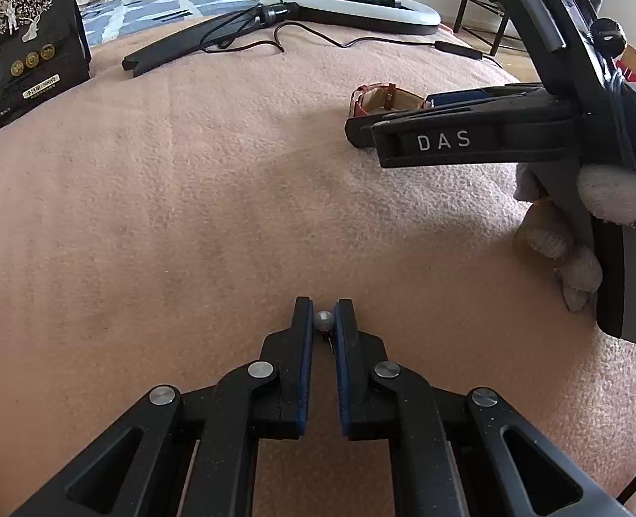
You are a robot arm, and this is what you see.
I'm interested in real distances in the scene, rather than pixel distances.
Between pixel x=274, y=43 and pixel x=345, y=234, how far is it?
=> ~24.4 centimeters
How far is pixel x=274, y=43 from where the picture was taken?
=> ~26.7 centimeters
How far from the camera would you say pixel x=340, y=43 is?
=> ~28.4 centimeters
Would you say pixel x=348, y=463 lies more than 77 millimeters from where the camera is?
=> Yes
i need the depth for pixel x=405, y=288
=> ~13.6 centimeters
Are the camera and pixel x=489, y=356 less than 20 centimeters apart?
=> Yes
